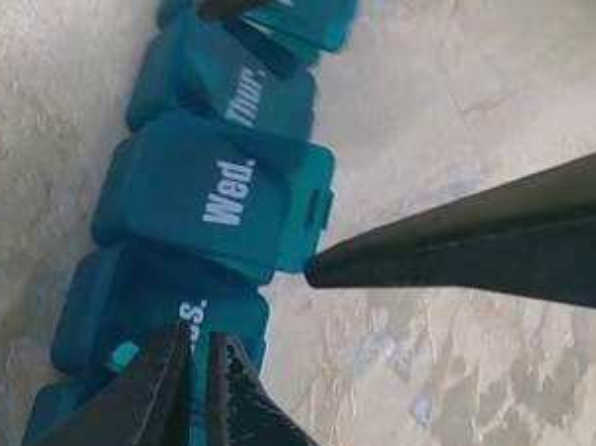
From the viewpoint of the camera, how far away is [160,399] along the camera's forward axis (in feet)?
0.354

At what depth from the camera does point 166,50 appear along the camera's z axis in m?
0.174

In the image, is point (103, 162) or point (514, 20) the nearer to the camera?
point (103, 162)

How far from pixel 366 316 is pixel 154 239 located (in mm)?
87

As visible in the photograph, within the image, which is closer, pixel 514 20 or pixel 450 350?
pixel 450 350

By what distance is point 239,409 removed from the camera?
10.2cm

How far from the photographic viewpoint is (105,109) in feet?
0.583

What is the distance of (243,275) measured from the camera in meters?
0.160

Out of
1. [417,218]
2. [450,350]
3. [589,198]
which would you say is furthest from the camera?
[450,350]

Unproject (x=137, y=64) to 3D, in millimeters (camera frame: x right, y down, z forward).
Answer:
(-39, -39, 185)

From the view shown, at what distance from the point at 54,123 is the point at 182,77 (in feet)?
0.101

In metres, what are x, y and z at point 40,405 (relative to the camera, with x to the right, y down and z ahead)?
(-0.051, 0.036, 0.147)

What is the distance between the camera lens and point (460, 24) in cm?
27.3

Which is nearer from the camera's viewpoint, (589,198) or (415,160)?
(589,198)

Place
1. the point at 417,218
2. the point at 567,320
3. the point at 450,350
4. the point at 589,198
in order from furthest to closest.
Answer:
the point at 567,320, the point at 450,350, the point at 417,218, the point at 589,198

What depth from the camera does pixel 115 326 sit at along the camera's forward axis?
0.480 feet

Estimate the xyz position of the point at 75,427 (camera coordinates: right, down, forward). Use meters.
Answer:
(-0.028, 0.026, 0.094)

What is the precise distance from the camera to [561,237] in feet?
0.361

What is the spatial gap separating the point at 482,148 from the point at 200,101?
13.1cm

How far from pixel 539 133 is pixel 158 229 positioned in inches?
7.36

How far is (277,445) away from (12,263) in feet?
0.292

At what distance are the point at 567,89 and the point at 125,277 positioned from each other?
0.732ft

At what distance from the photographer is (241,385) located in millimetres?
111
